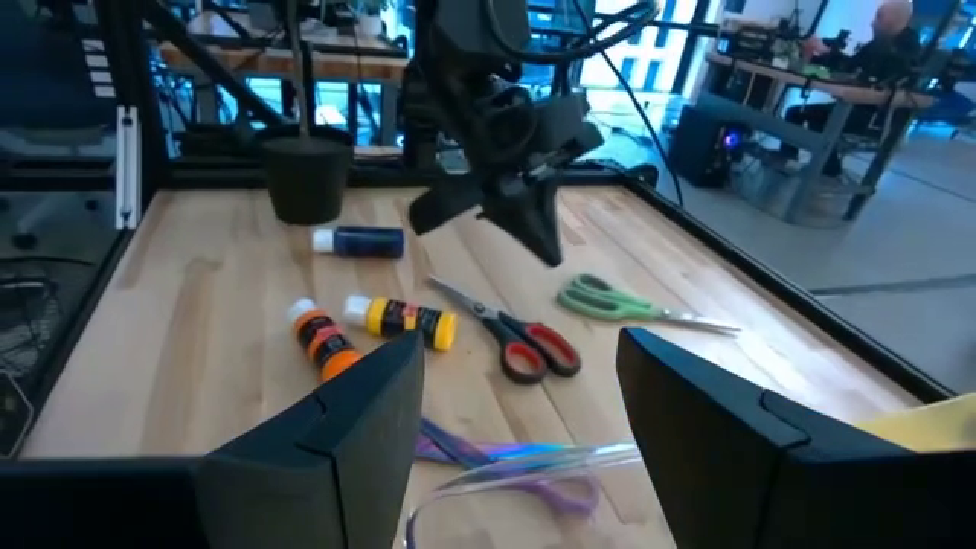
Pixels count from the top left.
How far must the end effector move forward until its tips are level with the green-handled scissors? 40.3 centimeters.
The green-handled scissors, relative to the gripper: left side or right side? Right.
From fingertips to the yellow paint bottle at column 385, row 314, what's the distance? 34.7 centimeters.
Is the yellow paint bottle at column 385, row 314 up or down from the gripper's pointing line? Down.
